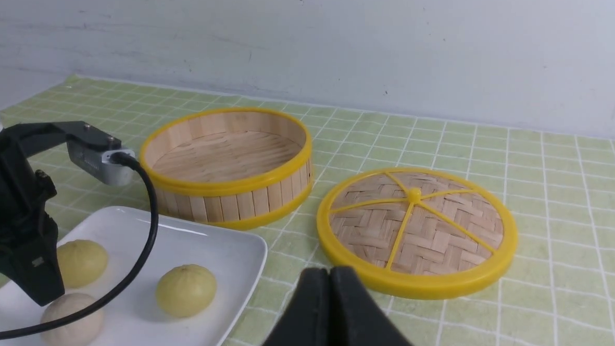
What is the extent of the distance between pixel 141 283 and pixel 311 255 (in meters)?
0.181

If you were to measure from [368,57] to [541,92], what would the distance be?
274 millimetres

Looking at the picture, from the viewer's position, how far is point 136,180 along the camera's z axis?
675mm

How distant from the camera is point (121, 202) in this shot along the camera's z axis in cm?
62.7

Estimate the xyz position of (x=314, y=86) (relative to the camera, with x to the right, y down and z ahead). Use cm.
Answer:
(1.2, -15.8, 86.6)

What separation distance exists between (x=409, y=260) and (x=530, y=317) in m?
0.119

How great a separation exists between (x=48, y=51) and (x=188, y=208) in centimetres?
75.4

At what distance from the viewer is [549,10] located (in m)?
0.662

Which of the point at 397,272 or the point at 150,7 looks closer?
the point at 397,272

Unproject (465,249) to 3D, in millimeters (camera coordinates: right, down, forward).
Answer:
(164, 79, 488)

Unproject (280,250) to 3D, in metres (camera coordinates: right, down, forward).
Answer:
(-0.030, 0.087, 0.531)

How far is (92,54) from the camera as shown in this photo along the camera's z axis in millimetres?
1030

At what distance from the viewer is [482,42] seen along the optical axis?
718 mm

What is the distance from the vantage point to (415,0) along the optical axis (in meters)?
0.723

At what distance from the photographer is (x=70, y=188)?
2.169 ft

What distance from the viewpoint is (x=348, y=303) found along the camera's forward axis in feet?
0.308

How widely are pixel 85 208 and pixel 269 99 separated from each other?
0.405 m

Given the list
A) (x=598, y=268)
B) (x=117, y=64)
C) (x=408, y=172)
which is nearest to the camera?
(x=598, y=268)

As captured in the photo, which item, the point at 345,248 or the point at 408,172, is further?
the point at 408,172

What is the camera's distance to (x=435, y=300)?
18.07 inches

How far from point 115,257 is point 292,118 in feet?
0.968

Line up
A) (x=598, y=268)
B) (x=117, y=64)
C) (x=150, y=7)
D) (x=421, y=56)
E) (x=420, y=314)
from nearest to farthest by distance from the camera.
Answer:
1. (x=420, y=314)
2. (x=598, y=268)
3. (x=421, y=56)
4. (x=150, y=7)
5. (x=117, y=64)

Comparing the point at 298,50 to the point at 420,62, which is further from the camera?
the point at 298,50
